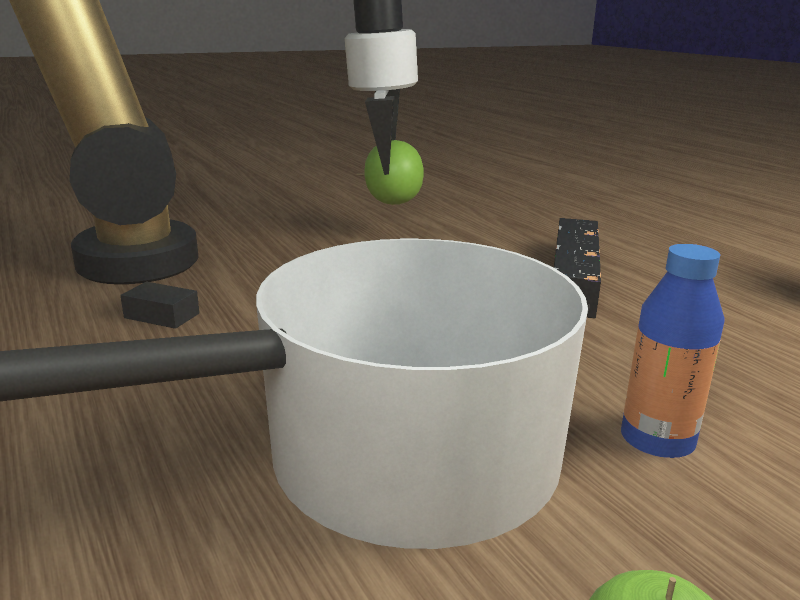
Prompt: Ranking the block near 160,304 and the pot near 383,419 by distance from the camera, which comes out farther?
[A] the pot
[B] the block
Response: [B] the block

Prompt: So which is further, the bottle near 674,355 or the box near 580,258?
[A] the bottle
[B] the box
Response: [B] the box

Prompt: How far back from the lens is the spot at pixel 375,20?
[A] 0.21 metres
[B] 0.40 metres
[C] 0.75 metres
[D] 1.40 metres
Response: [C] 0.75 metres

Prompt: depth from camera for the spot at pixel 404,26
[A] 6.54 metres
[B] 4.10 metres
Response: [B] 4.10 metres

